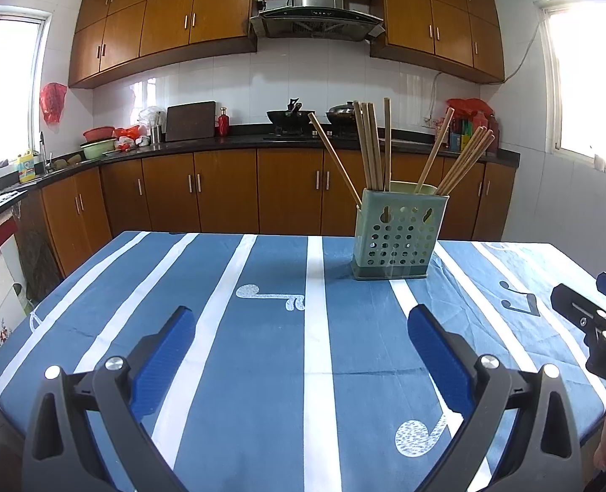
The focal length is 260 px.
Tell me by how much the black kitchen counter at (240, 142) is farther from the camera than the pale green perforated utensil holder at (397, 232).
~0.98 m
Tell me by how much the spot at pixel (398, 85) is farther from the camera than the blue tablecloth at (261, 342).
~1.38 m
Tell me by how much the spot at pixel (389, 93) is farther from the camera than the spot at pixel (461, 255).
~1.22 m
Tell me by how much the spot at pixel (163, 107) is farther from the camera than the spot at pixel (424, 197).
~1.32 m
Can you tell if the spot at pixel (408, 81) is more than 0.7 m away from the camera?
Yes
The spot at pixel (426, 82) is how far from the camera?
~1.63 m
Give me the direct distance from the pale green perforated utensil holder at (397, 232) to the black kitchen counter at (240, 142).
~1.23 m
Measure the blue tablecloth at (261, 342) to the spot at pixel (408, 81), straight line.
~2.15 m
